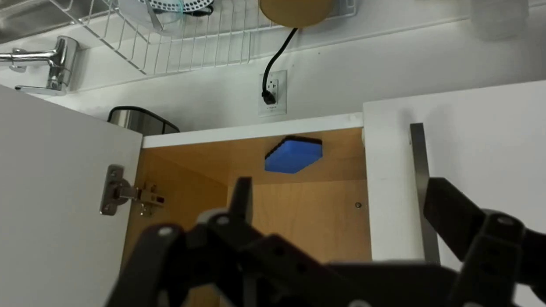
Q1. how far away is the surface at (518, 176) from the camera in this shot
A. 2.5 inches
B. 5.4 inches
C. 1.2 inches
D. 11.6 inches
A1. D.

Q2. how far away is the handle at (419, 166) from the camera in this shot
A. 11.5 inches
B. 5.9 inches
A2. A.

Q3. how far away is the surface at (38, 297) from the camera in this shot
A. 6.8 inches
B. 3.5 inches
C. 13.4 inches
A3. C.

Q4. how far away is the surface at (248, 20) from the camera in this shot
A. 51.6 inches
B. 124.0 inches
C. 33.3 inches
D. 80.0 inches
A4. C.

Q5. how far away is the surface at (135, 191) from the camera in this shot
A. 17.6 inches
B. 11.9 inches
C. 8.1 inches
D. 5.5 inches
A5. A.

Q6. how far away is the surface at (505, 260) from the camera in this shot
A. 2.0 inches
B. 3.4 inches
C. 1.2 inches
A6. B.

